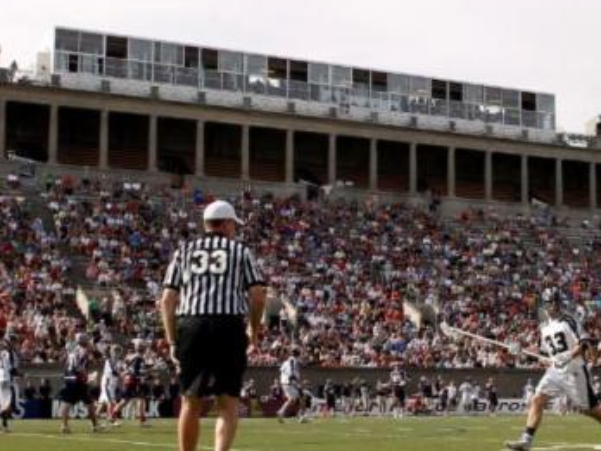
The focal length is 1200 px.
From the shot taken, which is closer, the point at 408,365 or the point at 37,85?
the point at 408,365

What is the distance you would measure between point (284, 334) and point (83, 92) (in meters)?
20.4

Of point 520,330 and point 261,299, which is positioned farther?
point 520,330

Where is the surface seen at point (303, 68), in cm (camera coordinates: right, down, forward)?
(14, -892, 6815)

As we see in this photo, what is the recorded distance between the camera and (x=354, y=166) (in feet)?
228

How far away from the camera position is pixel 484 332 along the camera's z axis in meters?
48.9

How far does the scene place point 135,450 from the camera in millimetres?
16456

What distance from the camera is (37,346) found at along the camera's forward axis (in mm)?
38851

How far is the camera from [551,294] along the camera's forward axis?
15.9 metres

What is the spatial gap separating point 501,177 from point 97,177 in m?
28.0

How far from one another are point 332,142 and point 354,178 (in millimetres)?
4429

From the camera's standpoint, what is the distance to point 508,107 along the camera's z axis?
74.0m

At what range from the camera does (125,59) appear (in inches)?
2467

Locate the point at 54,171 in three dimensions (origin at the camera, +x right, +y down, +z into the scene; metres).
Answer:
(-11.35, -2.47, 54.92)

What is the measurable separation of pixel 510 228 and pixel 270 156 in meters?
13.9

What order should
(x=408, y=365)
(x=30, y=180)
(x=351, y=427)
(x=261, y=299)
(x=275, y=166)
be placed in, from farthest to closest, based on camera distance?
(x=275, y=166), (x=30, y=180), (x=408, y=365), (x=351, y=427), (x=261, y=299)

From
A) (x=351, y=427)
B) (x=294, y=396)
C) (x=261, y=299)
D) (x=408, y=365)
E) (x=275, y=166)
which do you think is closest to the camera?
(x=261, y=299)

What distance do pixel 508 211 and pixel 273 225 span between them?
1748 cm

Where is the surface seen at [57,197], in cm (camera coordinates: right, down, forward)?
(-1055, -120, 5178)

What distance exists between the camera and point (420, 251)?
186 ft

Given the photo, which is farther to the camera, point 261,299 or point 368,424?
point 368,424

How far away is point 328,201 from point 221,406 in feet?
172

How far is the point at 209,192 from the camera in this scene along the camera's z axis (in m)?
58.5
